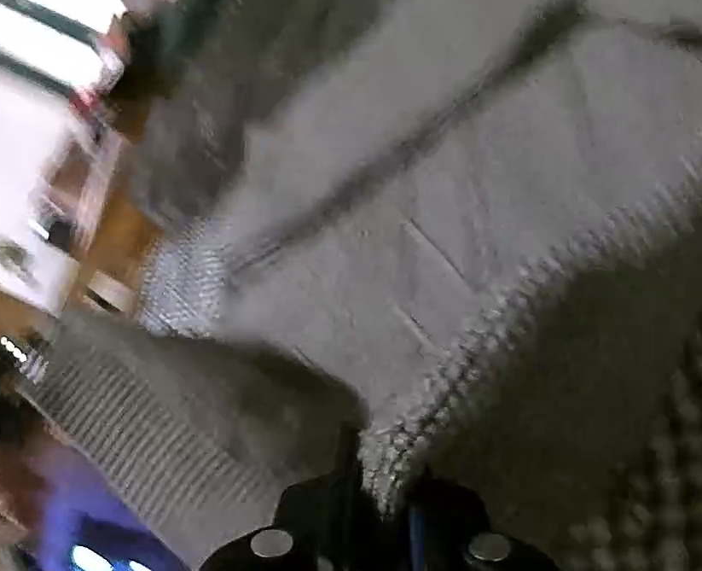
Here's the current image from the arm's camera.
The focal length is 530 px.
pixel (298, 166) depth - 48.1 cm
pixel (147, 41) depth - 144.9 cm
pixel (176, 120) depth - 99.5 cm
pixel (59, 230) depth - 222.4 cm
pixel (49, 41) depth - 207.5 cm
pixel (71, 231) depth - 223.7 cm
